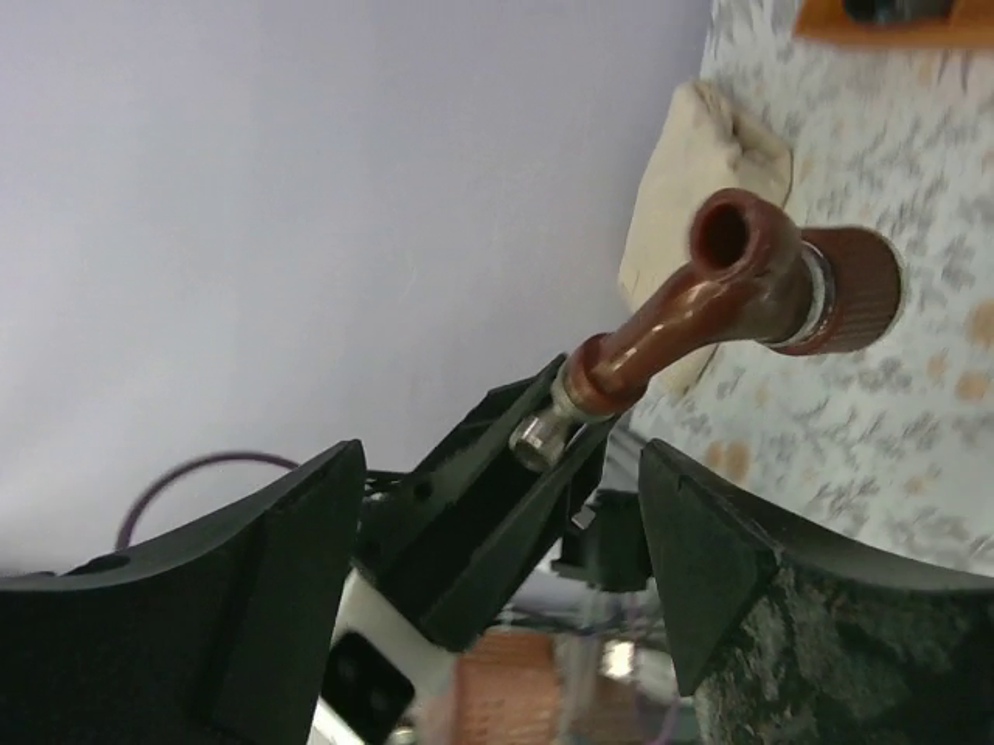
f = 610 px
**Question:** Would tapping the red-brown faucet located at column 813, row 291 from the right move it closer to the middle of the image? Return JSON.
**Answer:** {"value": "yes"}

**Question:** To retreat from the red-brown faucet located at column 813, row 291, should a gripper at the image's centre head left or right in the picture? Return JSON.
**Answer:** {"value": "left"}

